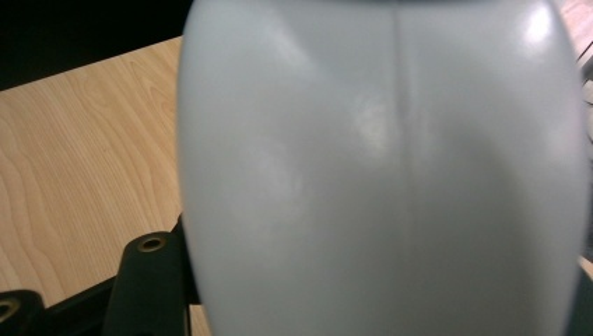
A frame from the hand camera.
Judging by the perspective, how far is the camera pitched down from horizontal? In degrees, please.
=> 51°
